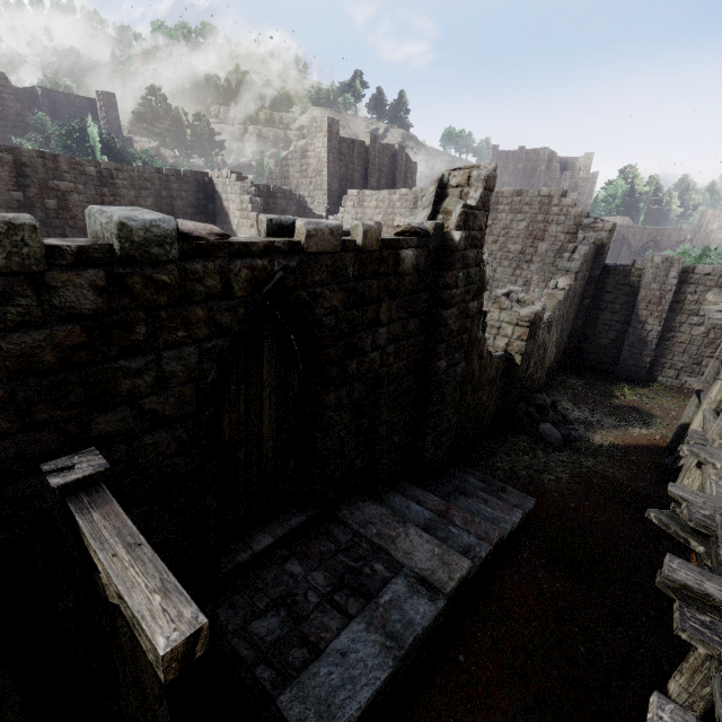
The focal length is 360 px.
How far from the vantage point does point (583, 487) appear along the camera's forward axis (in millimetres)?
10188

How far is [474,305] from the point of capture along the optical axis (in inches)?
308

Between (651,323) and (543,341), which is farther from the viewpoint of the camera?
(651,323)

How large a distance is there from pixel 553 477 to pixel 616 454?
3.24 metres

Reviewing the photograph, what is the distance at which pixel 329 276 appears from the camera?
15.7 feet

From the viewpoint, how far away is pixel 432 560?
224 inches

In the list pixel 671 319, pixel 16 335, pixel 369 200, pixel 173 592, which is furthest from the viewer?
pixel 369 200

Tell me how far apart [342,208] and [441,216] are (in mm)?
22460

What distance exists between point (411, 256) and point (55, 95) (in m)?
51.8

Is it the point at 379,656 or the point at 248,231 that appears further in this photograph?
the point at 248,231

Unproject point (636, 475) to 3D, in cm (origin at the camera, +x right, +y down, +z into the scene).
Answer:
(830, 345, 1087)

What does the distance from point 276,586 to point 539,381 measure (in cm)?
1449

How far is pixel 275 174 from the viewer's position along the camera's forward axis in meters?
32.2

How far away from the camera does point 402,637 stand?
4.62 meters

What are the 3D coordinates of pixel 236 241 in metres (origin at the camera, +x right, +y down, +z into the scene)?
(-1.26, -1.21, 3.66)

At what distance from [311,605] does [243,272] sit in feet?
14.8

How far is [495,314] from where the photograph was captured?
12.0m

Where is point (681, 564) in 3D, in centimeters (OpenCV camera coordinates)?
(439, 278, 493)

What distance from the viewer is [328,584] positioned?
5277 mm

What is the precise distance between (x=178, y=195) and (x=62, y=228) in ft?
20.0

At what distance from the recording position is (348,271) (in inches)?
198

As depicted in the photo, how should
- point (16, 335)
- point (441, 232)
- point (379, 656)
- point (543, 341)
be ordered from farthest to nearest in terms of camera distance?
point (543, 341) → point (441, 232) → point (379, 656) → point (16, 335)

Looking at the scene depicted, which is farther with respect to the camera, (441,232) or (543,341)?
(543,341)
